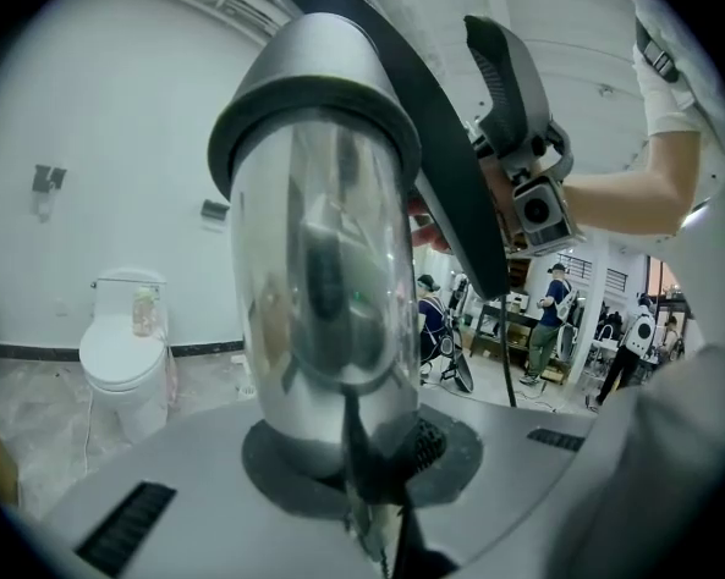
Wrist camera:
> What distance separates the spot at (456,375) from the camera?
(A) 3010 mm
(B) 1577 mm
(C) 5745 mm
B
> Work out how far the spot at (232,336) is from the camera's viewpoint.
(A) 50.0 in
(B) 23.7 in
A
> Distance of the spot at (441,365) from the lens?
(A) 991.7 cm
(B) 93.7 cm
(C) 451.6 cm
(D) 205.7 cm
D
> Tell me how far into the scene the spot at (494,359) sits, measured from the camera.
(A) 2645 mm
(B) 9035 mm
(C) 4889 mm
A
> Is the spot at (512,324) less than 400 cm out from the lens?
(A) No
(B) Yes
B
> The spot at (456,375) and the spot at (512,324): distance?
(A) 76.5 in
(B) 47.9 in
A
